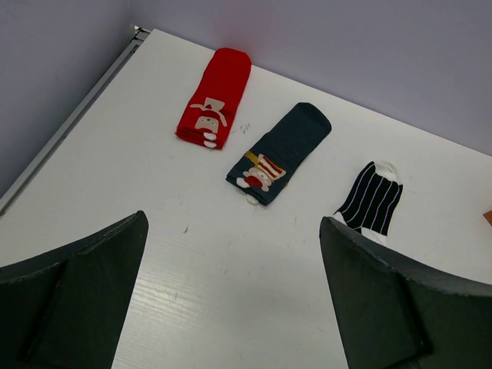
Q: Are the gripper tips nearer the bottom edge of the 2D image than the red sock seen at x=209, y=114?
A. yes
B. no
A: A. yes
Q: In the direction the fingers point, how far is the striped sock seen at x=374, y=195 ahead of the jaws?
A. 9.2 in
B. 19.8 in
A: A. 9.2 in
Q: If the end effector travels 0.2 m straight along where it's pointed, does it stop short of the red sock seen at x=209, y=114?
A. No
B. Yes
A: B. Yes
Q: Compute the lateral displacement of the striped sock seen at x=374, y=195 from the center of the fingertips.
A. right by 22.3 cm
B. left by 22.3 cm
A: A. right by 22.3 cm
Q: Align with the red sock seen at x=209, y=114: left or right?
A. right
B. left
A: B. left
